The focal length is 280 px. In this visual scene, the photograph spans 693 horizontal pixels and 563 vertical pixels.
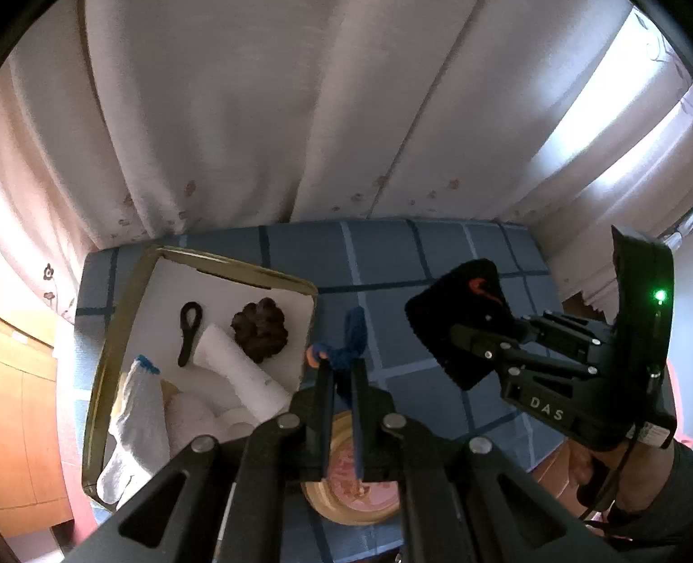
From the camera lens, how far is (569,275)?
416mm

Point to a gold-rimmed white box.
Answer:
(123, 313)

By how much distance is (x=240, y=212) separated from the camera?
323 mm

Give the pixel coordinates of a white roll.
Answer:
(238, 370)

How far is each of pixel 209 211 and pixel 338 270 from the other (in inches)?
6.96

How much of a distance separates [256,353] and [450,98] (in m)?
0.302

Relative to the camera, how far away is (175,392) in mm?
208

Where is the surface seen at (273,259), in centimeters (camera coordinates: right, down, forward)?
(-8.5, -2.6, 31.3)

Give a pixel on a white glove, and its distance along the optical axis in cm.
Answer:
(135, 422), 13.8 cm

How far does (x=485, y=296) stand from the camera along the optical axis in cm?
17.6

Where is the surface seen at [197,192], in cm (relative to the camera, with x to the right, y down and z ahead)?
(-16.7, -10.3, 26.8)

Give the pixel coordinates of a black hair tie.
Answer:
(190,329)

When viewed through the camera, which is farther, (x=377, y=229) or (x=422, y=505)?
(x=377, y=229)

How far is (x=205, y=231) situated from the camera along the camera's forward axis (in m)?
0.312

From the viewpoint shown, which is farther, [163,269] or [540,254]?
[540,254]

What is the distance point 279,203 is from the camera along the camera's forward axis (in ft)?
1.099

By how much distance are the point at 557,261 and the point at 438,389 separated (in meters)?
0.396

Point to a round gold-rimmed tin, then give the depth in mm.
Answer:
[350, 491], 181 mm

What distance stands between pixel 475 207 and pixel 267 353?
37.3 centimetres

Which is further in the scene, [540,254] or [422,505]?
[540,254]

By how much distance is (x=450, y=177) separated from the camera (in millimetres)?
322

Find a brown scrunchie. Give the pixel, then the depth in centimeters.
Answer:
[260, 329], 24.7 centimeters

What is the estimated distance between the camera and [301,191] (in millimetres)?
298
